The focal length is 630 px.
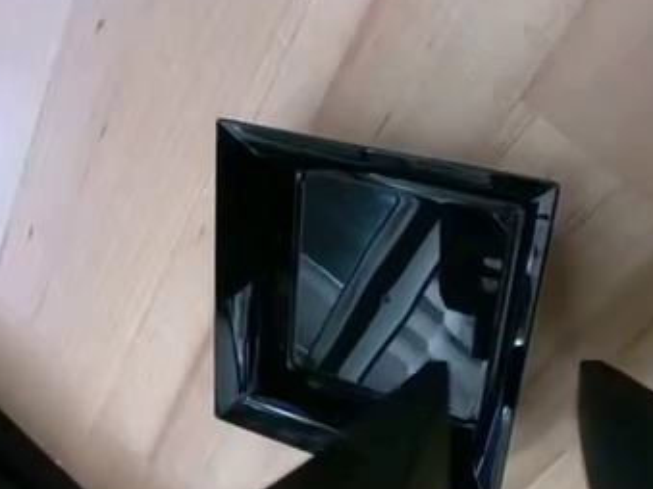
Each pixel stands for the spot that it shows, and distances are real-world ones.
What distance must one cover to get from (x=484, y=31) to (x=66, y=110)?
3.97 inches

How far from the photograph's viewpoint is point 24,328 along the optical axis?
184mm

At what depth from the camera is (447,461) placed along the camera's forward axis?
0.105m

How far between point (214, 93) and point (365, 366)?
0.064m

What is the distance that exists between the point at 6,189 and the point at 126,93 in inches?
1.93

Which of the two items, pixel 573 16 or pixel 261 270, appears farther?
pixel 261 270

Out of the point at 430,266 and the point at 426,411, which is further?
the point at 430,266

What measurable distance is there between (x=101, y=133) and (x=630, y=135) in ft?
0.379

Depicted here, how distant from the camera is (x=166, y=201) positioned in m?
0.148

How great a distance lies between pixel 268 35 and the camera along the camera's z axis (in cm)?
12.7

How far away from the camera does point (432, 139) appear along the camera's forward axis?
4.45 inches

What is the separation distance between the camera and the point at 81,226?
0.539ft

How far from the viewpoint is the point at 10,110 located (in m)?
0.167

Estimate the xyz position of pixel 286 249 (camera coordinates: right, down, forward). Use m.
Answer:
(-0.007, 0.001, 0.123)

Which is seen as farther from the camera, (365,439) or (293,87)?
(293,87)

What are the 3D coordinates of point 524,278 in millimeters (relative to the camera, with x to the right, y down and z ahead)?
(32, 5, 98)

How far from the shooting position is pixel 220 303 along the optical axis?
11.8 cm

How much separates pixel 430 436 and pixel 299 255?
1.89 inches

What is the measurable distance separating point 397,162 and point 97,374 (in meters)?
0.112

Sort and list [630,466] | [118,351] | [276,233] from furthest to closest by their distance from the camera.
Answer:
[118,351]
[276,233]
[630,466]

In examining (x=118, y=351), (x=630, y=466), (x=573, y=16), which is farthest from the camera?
(x=118, y=351)

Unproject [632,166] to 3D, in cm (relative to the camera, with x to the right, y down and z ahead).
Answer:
(5.0, -1.3, 9.6)

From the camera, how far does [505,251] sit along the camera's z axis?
103 millimetres
